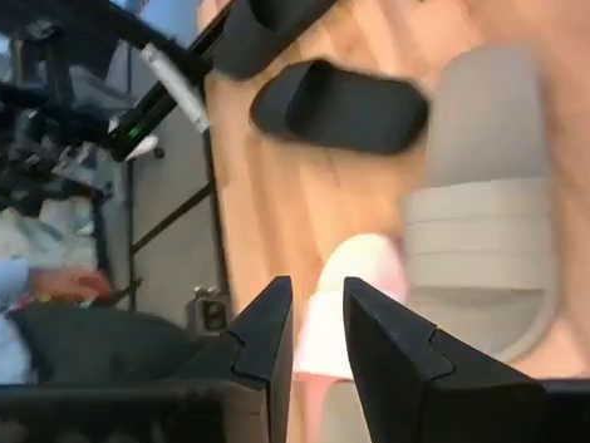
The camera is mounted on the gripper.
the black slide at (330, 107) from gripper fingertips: 36 centimeters
